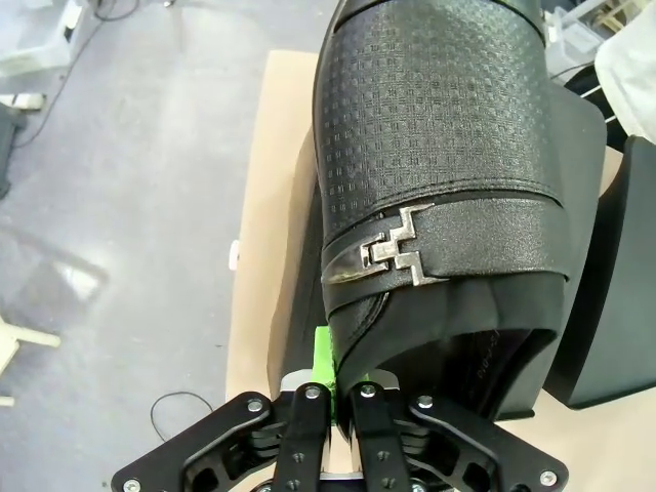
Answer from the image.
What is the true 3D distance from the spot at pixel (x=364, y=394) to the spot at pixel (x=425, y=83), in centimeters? 9.2 cm
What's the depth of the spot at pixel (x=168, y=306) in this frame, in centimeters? 107.7 cm
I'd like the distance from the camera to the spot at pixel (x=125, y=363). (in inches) 41.0 in
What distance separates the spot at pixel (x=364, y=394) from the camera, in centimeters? 10.4 cm
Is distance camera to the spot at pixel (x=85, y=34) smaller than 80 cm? no
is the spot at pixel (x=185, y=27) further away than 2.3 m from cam no
